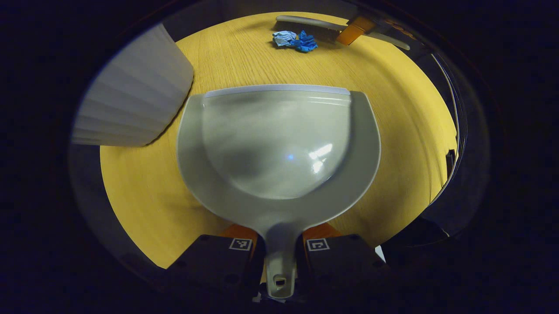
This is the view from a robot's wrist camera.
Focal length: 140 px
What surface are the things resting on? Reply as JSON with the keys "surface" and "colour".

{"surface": "wood-grain tabletop or floor", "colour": "yellowish tan"}

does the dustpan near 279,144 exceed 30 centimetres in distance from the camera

no

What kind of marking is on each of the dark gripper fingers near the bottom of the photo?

A small black-and-white square marker

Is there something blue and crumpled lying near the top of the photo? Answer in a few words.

Yes, there is.

